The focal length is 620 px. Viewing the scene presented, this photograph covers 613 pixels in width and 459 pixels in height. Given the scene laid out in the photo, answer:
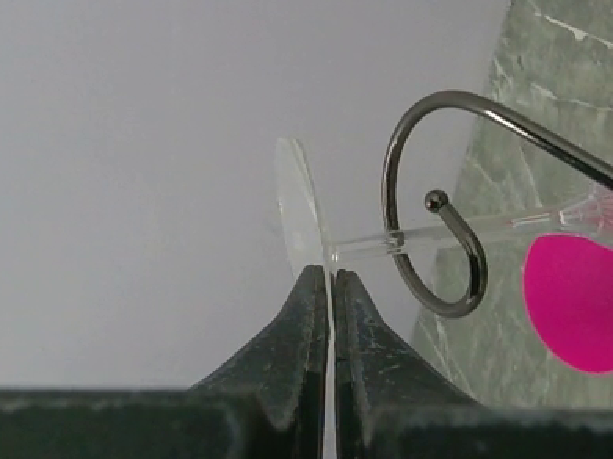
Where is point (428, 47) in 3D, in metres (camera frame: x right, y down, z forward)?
(0.112, -0.166, 0.548)

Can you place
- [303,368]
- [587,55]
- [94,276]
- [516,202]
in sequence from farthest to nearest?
[516,202]
[94,276]
[587,55]
[303,368]

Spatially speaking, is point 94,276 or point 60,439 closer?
point 60,439

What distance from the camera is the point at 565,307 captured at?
1.155ft

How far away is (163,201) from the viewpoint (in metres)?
0.526

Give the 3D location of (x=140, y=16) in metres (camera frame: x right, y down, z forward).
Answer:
(-0.118, -0.152, 0.435)

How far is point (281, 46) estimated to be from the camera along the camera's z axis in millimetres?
491

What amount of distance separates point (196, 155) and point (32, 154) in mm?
124

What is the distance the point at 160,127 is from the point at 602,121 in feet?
1.162

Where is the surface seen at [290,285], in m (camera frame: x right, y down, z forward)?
(-0.016, 0.058, 0.643)

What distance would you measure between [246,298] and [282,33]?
270mm

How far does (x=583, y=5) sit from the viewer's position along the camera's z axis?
1.572 ft

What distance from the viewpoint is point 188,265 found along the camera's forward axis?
0.574 meters

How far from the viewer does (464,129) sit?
0.622 meters

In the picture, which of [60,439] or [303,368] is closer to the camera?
[60,439]

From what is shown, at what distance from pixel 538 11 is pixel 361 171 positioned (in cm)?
21.6

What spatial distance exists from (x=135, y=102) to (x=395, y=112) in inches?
9.41

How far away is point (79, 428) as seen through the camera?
3.4 centimetres

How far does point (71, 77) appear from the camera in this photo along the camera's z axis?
17.30 inches

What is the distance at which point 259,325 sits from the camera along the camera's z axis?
0.655 metres

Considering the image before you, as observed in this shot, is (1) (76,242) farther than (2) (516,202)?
No

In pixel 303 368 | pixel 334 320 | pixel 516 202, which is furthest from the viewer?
pixel 516 202

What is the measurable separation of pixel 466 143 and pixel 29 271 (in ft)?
1.408
